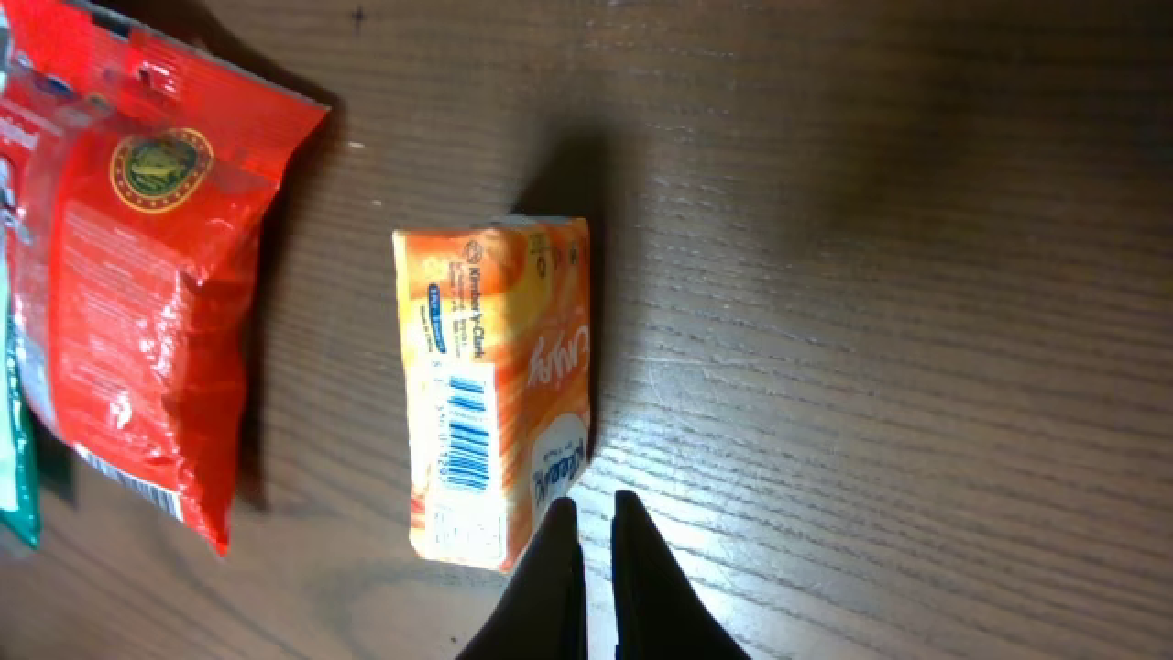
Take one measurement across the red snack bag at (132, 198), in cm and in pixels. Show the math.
Actual size ≈ 14.0 cm
Opposite edges: (76, 450), (169, 38)
Size in the image = sqrt((169 - 76)^2 + (450 - 38)^2) = 422 px
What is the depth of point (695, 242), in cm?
15.0
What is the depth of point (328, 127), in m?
0.178
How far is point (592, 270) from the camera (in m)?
0.161
